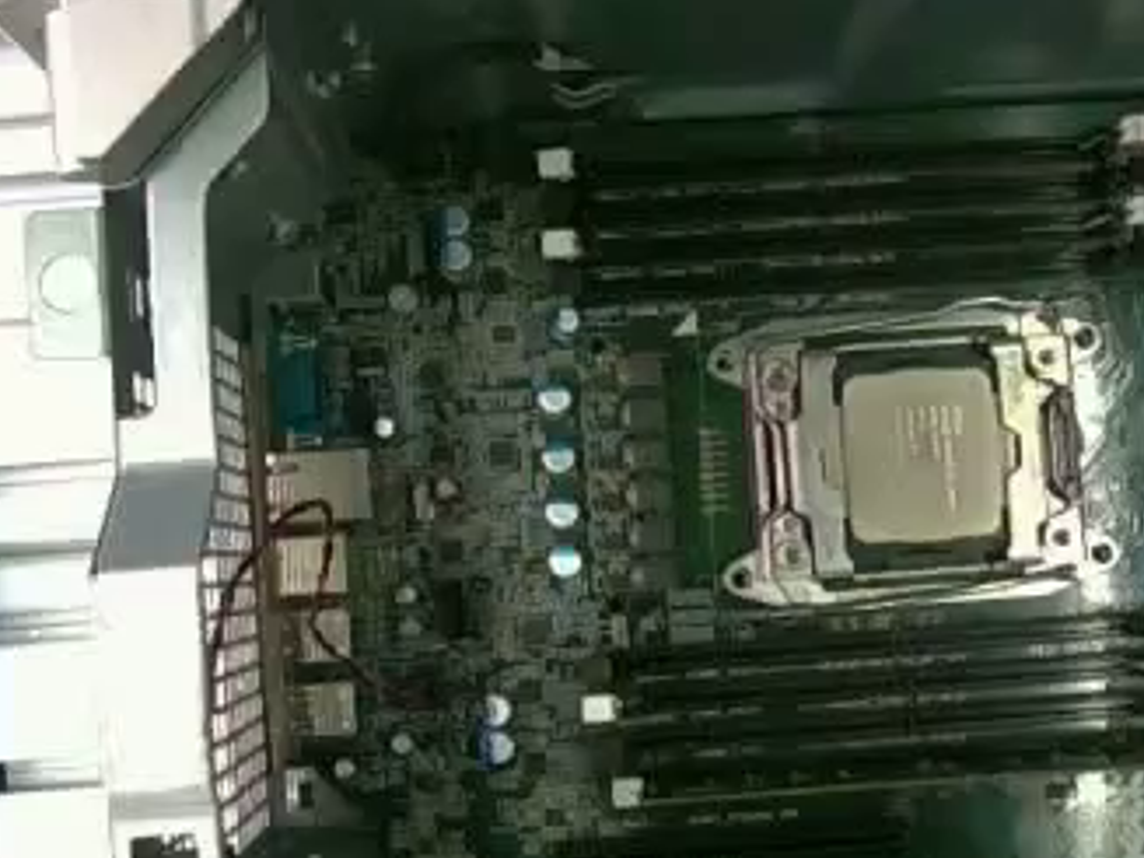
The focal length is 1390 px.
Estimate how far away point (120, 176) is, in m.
0.22
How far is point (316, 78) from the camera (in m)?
0.27
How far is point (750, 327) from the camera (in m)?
0.36
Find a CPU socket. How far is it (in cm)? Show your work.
Location: (918, 446)
Edges: (755, 467), (1083, 442)
Apparent span = √((1083 − 755)² + (467 − 442)²) = 329 px
Real span ≈ 8.5 cm
Depth = focal length × real span / apparent span = 1390 × 8.5 / 329 = 35.9 cm
